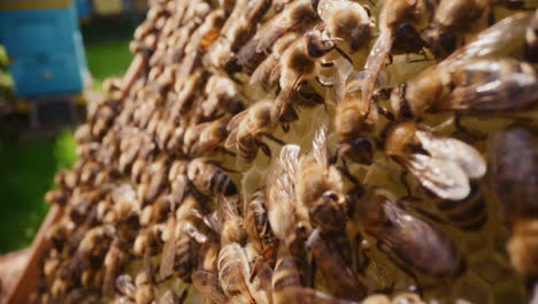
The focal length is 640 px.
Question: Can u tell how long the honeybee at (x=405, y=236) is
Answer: 1.2 cm.

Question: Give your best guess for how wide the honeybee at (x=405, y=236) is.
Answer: 0.5 cm.

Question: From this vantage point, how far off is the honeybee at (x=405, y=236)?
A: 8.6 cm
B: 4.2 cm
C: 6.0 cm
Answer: C

